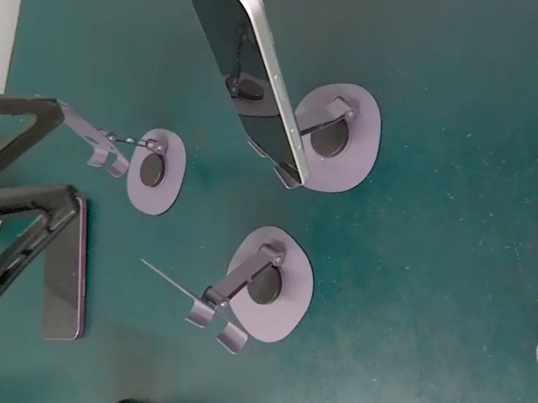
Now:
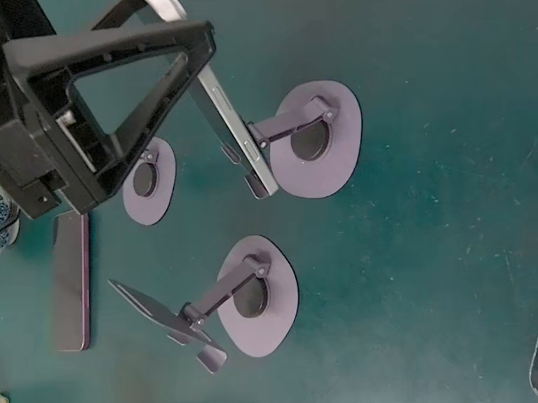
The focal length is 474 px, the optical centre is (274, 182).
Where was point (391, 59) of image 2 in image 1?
[410, 67]
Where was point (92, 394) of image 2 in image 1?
[86, 383]
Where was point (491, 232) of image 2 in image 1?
[502, 226]
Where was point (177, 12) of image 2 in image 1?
moved
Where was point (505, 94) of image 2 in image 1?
[517, 104]
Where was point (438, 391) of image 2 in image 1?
[449, 370]
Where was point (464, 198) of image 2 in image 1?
[478, 196]
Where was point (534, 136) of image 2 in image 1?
out of view
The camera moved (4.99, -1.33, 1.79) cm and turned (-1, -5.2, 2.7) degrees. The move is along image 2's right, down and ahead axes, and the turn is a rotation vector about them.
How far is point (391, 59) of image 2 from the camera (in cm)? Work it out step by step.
In image 1: (410, 67)
Lens distortion: small, but non-square pixels can throw off triangulation
Estimated depth ≈ 33.0 cm
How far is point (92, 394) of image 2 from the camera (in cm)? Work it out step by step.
In image 1: (86, 383)
Lens distortion: small, but non-square pixels can throw off triangulation
Estimated depth ≈ 50.5 cm
